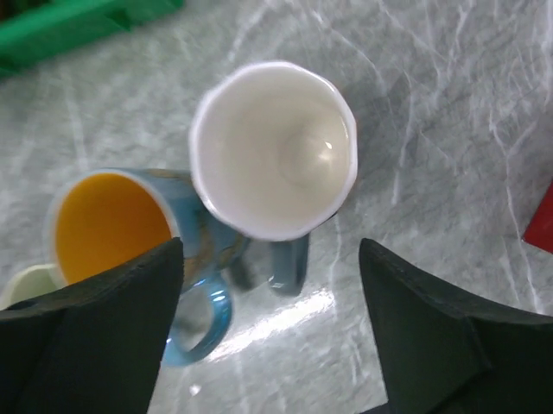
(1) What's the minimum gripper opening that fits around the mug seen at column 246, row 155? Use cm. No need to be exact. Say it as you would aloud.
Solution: eight centimetres
